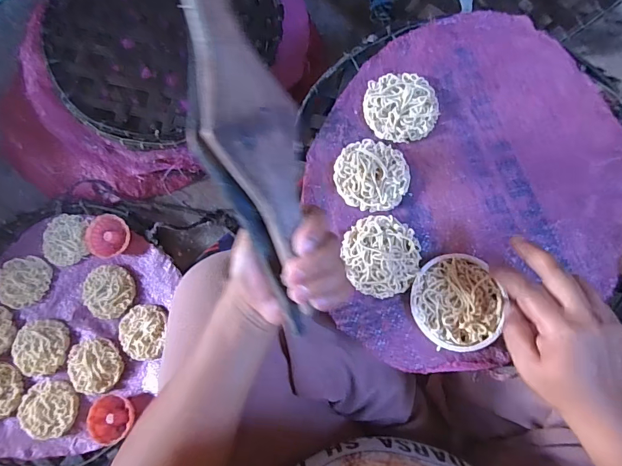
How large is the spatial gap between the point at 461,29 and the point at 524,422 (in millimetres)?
422

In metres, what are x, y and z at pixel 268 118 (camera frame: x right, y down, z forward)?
(-0.028, -0.075, 0.272)

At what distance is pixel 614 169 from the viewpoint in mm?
406

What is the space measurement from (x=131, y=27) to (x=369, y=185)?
1.598ft

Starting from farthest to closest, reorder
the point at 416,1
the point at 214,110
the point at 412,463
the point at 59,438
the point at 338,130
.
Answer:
the point at 416,1 > the point at 59,438 > the point at 338,130 > the point at 412,463 > the point at 214,110

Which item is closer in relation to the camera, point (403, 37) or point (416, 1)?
point (403, 37)

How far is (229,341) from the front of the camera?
33.1 cm

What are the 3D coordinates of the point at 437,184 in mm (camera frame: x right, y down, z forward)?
(128, -49, 418)

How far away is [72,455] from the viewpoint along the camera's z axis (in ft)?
1.808

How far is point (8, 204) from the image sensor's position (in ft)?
2.084

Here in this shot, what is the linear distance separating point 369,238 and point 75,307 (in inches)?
18.24

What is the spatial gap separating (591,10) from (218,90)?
1.977ft

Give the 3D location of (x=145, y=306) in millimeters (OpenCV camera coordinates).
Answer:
(-234, 105, 584)

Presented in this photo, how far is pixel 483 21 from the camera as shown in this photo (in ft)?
1.468

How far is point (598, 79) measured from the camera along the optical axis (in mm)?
430

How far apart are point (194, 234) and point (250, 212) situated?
0.364 m

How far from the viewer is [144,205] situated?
2.065ft

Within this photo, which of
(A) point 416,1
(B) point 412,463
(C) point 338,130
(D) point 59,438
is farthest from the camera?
(A) point 416,1

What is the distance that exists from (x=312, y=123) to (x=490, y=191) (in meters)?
0.194

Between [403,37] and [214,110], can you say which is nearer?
[214,110]

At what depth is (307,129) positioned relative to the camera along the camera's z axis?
0.433 m

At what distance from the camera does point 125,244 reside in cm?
60.7

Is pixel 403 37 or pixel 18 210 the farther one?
pixel 18 210
